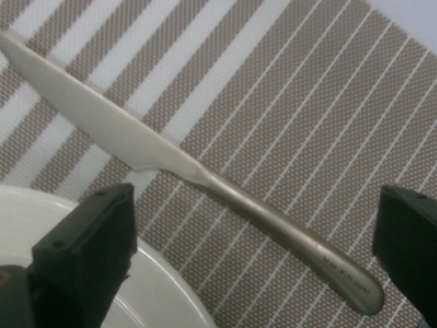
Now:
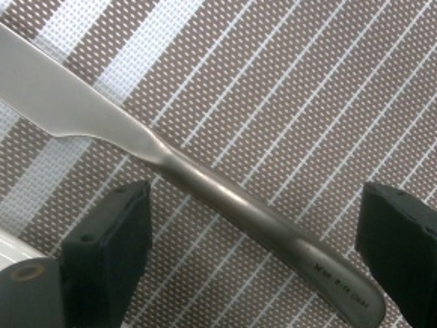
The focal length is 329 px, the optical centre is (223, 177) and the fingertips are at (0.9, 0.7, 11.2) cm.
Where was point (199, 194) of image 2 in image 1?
[234, 207]
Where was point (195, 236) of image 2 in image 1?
[231, 239]
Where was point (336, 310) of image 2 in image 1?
[345, 299]
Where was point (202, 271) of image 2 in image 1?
[237, 266]
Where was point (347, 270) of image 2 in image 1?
[348, 262]
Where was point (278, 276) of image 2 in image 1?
[295, 270]
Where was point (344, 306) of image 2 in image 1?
[350, 294]
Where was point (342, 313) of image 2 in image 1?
[350, 302]
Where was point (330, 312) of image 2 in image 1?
[340, 301]
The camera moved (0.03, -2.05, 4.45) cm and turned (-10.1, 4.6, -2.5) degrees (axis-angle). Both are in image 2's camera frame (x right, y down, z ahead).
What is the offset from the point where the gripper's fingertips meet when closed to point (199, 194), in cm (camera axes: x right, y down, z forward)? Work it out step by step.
Match in image 1: (234, 207)
Lens distortion: small
With the camera's turn undone = (234, 207) rotated by (10.1, -4.6, 2.5) degrees = (207, 149)
Shift in y = 149 − 194 = -45 px
Pixels from centre = 149 − 177 = -28 px
Depth = (focal length × move down − pixels from centre × move ahead) ÷ shift = (329 × (-2.05) − (-28) × 4.45) ÷ (-45) = (-674.45 − (-124.6)) ÷ (-45) = -549.85 ÷ (-45) = 12.2 cm
Right of the camera = (x − centre x) × depth ÷ focal length = (199 − 223) × 12.2 ÷ 329 = -0.9 cm
Down from the camera = (y − centre y) × depth ÷ focal length = (194 − 177) × 12.2 ÷ 329 = 0.6 cm
From the fingertips = (right, down, depth) − fingertips = (-0.9, 0.6, 12.2) − (0.9, 0.7, 11.2) = (-1.8, -0.1, 1.0) cm
Between the fingers? maybe
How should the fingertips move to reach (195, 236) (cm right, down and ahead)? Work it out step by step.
Match in image 1: (231, 239)
Lens distortion: small
With the camera's turn undone = (231, 239) rotated by (10.1, -4.6, 2.5) degrees = (203, 180)
Shift in y = 180 − 236 = -56 px
Pixels from centre = 180 − 177 = 3 px
Depth = (focal length × move down − pixels from centre × move ahead) ÷ shift = (329 × (-2.05) − 3 × 4.45) ÷ (-56) = (-674.45 − 13.35) ÷ (-56) = -687.8 ÷ (-56) = 12.3 cm
Right of the camera = (x − centre x) × depth ÷ focal length = (195 − 223) × 12.3 ÷ 329 = -1.0 cm
Down from the camera = (y − centre y) × depth ÷ focal length = (236 − 177) × 12.3 ÷ 329 = 2.2 cm
From the fingertips = (right, down, depth) − fingertips = (-1.0, 2.2, 12.3) − (0.9, 0.7, 11.2) = (-1.9, 1.5, 1.1) cm
Between the fingers? no
